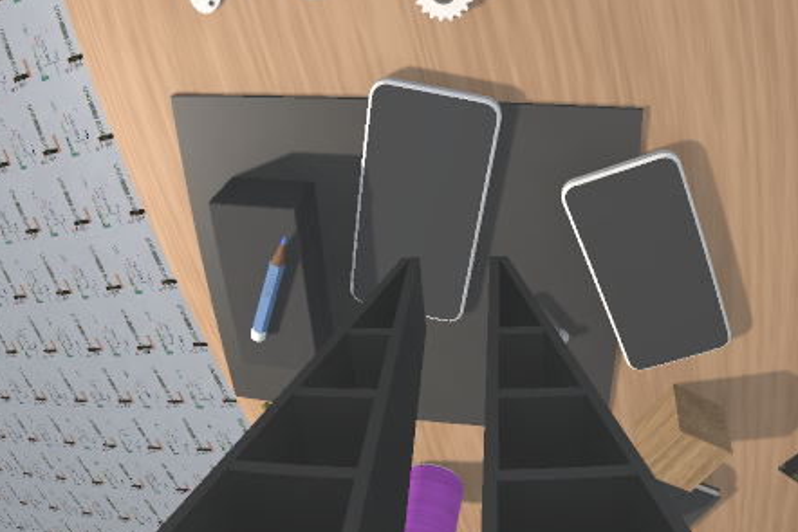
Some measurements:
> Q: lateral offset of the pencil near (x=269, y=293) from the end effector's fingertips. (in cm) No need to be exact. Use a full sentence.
With respect to the gripper tips, the lateral displacement of the pencil near (x=269, y=293) is 13 cm to the left.
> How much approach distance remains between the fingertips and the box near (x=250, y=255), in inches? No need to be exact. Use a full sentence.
The box near (x=250, y=255) lies ahead of the gripper tips, along the gripper axis, by 10 in.
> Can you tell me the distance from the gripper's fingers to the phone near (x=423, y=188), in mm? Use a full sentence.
The gap between the jaw tips and the phone near (x=423, y=188) is about 289 mm.
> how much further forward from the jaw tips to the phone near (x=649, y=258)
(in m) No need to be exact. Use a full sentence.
Only counting the approach direction, the phone near (x=649, y=258) is forward of the fingertip plane by 0.25 m.
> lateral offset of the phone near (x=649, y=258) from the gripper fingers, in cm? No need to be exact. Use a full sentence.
Taken left-right from the claw, the phone near (x=649, y=258) is located 10 cm to the right.
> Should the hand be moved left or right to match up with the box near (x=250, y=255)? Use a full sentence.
Measured against the claw, the box near (x=250, y=255) lies left.
